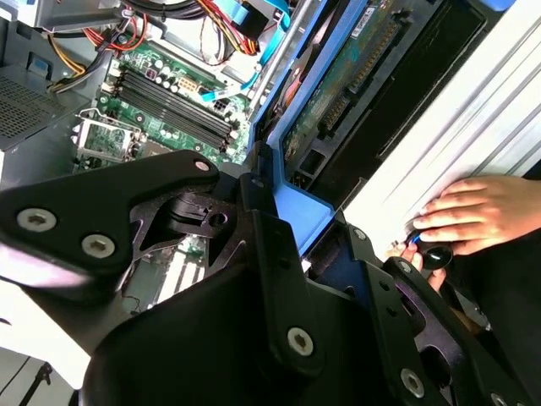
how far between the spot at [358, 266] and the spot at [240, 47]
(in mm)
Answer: 261 mm
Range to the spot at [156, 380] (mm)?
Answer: 54 mm
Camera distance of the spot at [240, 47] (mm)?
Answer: 303 mm
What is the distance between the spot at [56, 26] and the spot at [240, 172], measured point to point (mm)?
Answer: 200 mm
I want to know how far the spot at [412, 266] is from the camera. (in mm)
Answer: 125 mm
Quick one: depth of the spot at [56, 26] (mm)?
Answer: 226 mm
